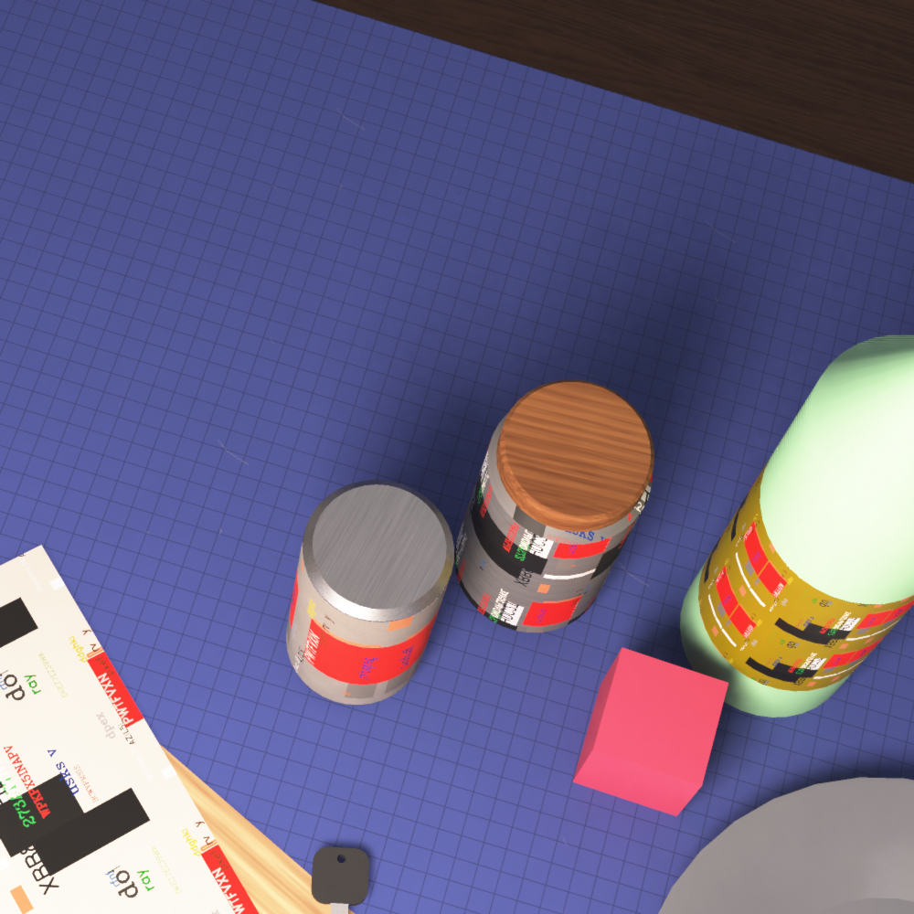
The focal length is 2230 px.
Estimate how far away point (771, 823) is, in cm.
103.9
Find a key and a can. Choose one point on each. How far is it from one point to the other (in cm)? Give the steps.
Key: pixel (340, 877), depth: about 101.5 cm
Can: pixel (367, 590), depth: about 94.9 cm
Difference in the image plane: about 13.6 cm
Depth difference = 101.5 - 94.9 = 6.6 cm
Total distance = sqrt(difference in the image plane^2 + depth difference^2) = sqrt(13.6^2 + 6.6^2) = 15.1 cm
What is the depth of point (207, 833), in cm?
101.9
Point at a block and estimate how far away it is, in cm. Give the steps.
Position in the image: (651, 732)
Edges: (629, 799), (674, 665)
Apparent size = sqrt((674 - 629)^2 + (799 - 665)^2) = 141 px
Real size: about 7.0 cm
Depth = focal length * real size / apparent size = 2230 * 7.0 / 141 = 110.7 cm
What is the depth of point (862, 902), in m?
1.04
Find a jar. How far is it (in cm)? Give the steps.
Position in the image: (553, 504)
Edges: (481, 470), (625, 542)
Apparent size = sqrt((625 - 481)^2 + (542 - 470)^2) = 161 px
Real size: about 7.2 cm
Depth = focal length * real size / apparent size = 2230 * 7.2 / 161 = 99.7 cm
